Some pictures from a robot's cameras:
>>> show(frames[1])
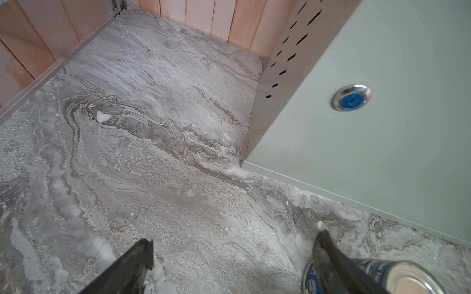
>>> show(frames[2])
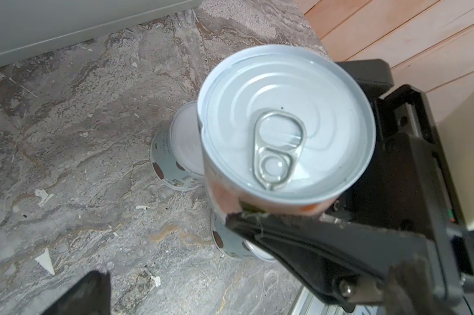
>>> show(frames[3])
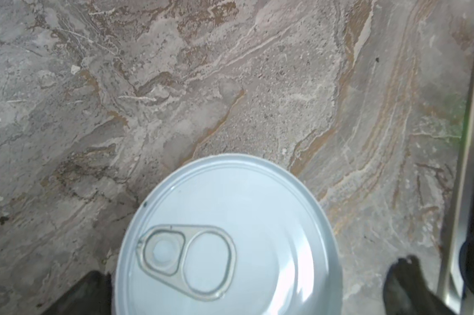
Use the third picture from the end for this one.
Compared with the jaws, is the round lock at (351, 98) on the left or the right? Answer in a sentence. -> Measured against the claw, the round lock at (351, 98) lies right.
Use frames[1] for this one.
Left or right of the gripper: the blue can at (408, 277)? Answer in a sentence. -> Horizontally, the blue can at (408, 277) is offset from the gripper to the right.
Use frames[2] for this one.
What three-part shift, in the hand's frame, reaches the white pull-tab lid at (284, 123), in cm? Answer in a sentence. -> The end effector reaches the white pull-tab lid at (284, 123) with its fingertips after moving 1.9 centimetres to the right, 3.2 centimetres up and 4.7 centimetres forward.
